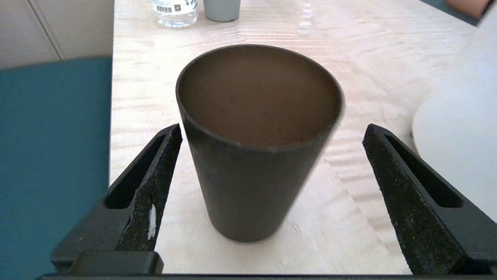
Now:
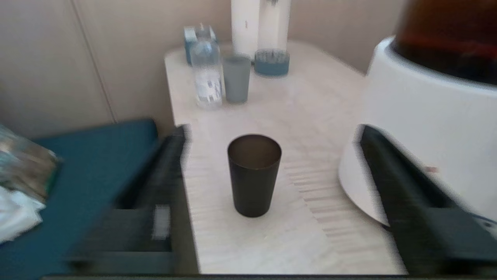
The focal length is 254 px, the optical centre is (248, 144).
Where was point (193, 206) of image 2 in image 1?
hidden
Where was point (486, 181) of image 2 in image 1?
out of view
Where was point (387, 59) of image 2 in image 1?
out of view
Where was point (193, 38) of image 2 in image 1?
out of view
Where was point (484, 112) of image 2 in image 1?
out of view
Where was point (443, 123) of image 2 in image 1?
out of view
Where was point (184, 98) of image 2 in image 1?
[136, 11]
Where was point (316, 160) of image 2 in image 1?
[363, 117]
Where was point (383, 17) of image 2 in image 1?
out of view
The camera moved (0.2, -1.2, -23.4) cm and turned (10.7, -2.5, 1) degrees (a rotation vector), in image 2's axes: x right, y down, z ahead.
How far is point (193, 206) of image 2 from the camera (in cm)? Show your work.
Same point in image 1: hidden, so can't triangulate
Depth ≈ 41.2 cm
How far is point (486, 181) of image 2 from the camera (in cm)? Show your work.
Same point in image 1: out of view, so can't triangulate
Depth ≈ 28.4 cm
